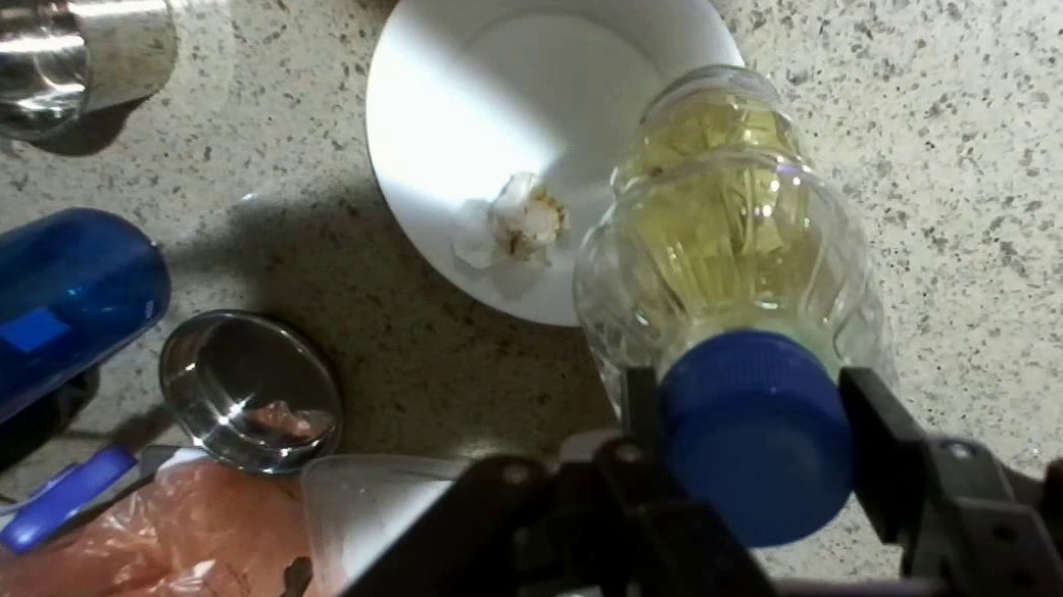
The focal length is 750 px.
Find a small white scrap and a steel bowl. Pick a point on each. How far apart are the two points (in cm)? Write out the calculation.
Small white scrap: pixel (527, 217), depth ≈ 42.6 cm
Steel bowl: pixel (251, 388), depth ≈ 54.5 cm
Gap across the image ≈ 23.8 cm
Depth gap = 54.5 - 42.6 = 11.9 cm
Total distance = √(gap across the image² + depth gap²) = √(23.8² + 11.9²) = 26.6 cm
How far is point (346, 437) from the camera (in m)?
0.56
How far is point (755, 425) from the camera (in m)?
0.15
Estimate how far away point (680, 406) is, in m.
0.15
